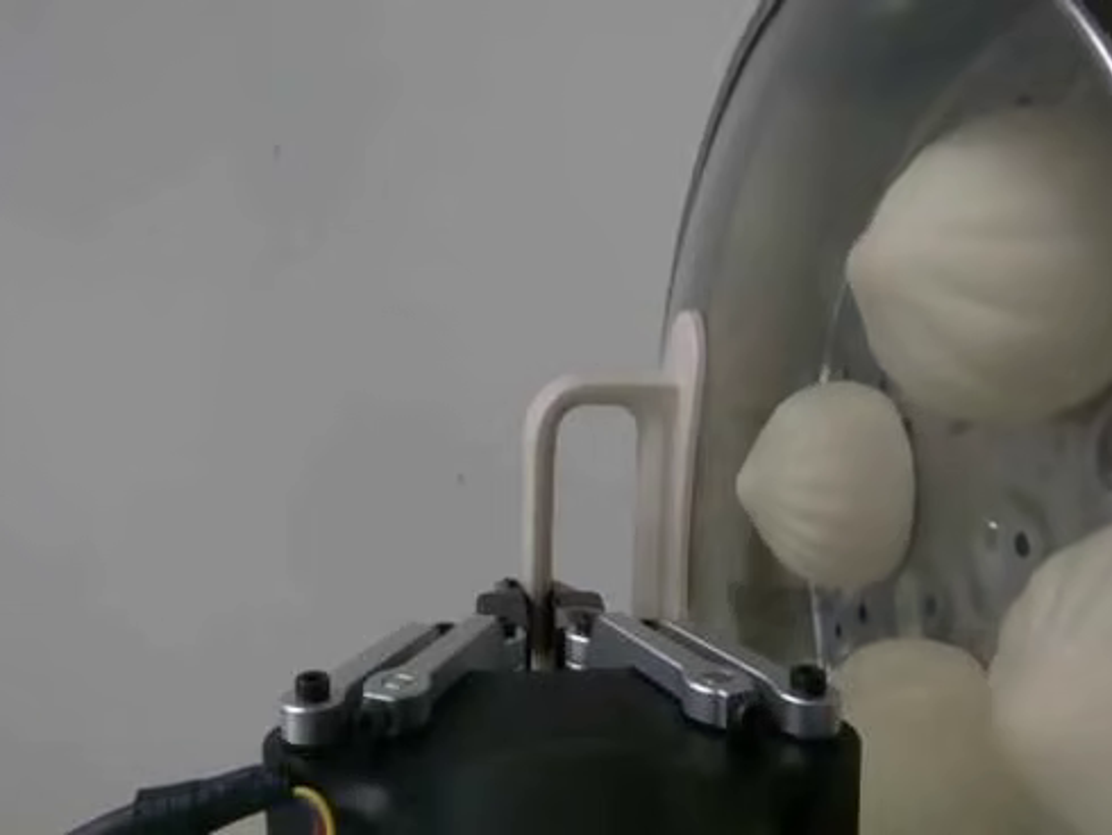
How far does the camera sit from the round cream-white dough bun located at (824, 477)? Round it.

Roughly 26 centimeters.

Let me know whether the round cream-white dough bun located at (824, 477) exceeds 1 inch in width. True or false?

True.

